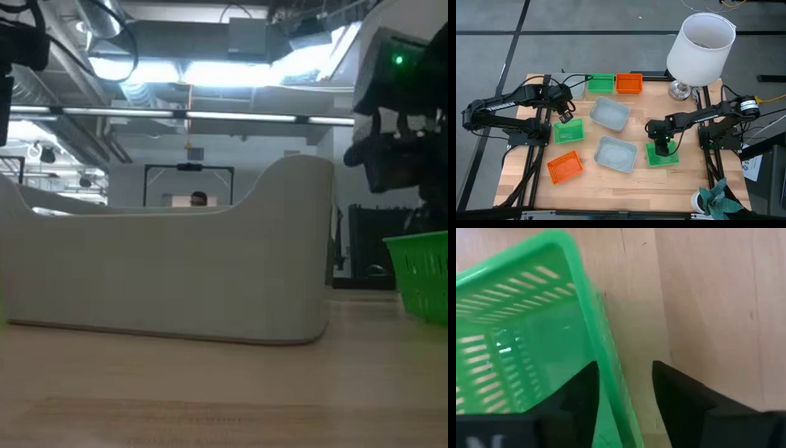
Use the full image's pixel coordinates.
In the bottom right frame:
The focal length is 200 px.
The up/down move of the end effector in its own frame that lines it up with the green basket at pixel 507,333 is 10 millimetres up.
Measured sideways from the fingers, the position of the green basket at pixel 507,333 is 84 millimetres left.
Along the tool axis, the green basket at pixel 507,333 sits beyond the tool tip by 37 millimetres.
